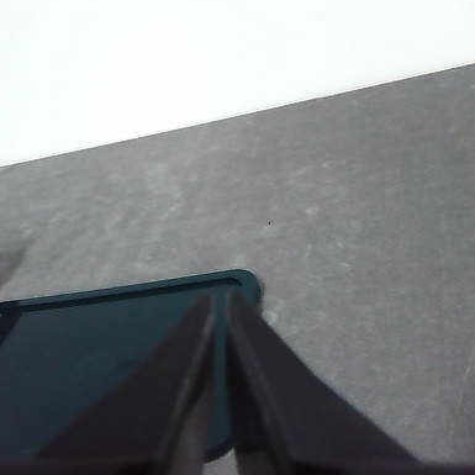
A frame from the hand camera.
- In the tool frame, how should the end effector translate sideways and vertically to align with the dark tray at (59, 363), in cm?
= left: 11.9 and down: 21.0
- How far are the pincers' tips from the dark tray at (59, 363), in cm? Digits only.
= 33.8
